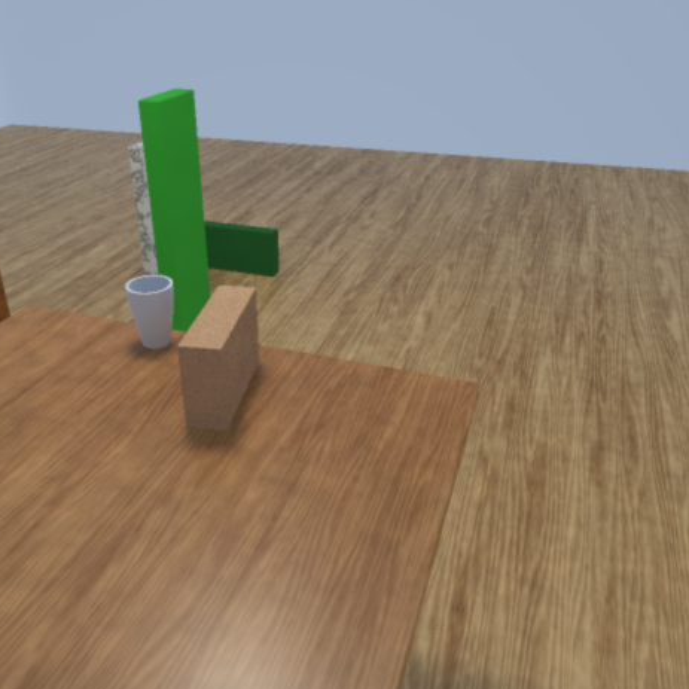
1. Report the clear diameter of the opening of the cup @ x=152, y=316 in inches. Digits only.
3
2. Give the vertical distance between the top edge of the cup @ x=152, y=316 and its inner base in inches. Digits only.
5
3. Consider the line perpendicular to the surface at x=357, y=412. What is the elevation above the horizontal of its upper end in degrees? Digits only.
90
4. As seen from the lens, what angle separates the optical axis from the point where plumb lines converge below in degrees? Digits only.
61
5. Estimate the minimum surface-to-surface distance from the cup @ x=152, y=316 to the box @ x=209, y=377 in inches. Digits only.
4
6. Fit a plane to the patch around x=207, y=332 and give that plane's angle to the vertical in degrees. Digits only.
90
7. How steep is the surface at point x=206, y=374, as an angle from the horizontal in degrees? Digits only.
90
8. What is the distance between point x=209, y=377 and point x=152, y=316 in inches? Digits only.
11
